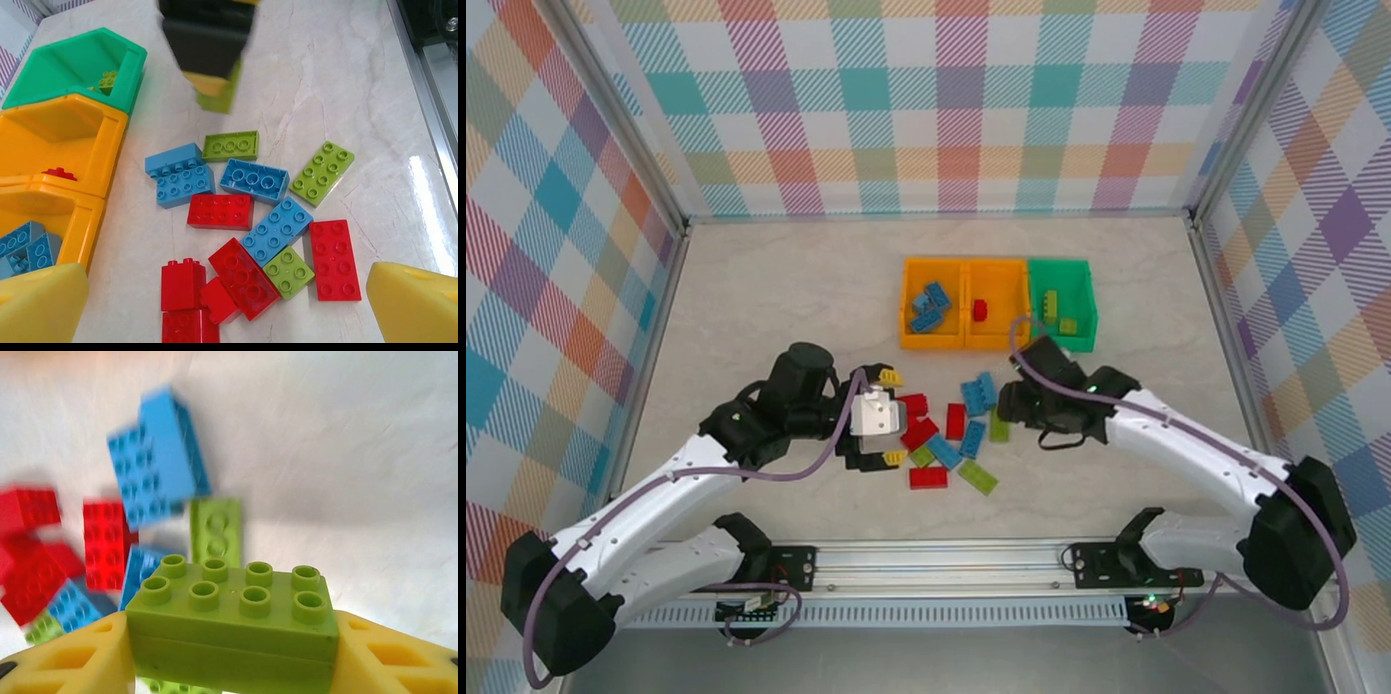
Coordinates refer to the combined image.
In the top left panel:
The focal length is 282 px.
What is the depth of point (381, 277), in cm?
8.5
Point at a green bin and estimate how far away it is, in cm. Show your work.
Pixel: (86, 53)
Edges: (23, 66), (143, 72)
Size in the image = √((143 − 23)² + (72 − 66)²) = 120 px
Actual size ≈ 18.7 cm
Depth = focal length × actual size ÷ size in the image = 282 × 18.7 ÷ 120 = 43.9 cm
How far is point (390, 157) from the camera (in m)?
0.27
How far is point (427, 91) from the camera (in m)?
0.28
